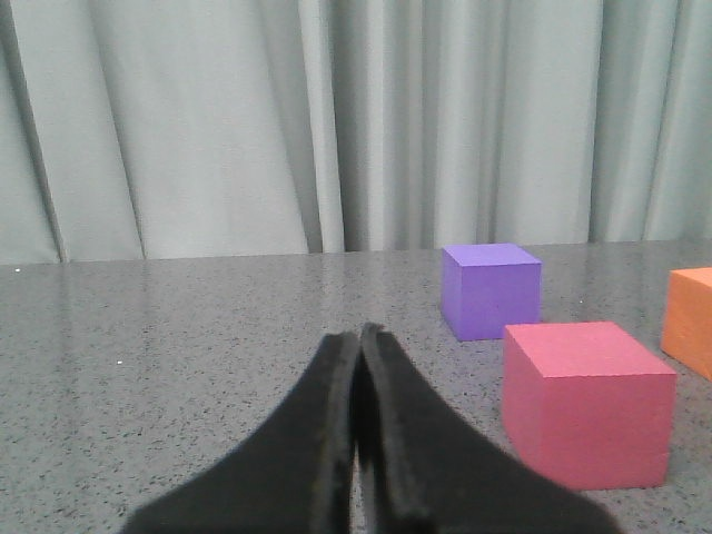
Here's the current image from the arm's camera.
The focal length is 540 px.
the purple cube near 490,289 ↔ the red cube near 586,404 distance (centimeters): 16.6
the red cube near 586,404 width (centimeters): 8.4
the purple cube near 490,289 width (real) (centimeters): 7.8
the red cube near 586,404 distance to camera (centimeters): 24.4
